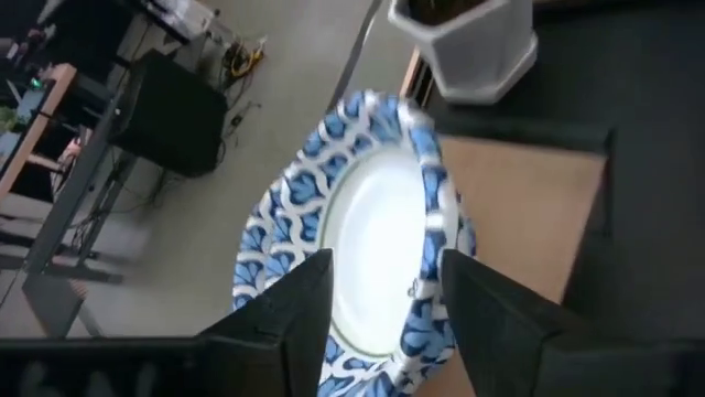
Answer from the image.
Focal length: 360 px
Estimate the distance from the camera to the bowl at (369,225). Answer: approximately 26.2 cm
Please identify which of the spot at (313,347) and the spot at (388,270) is nearest the camera. Answer: the spot at (313,347)
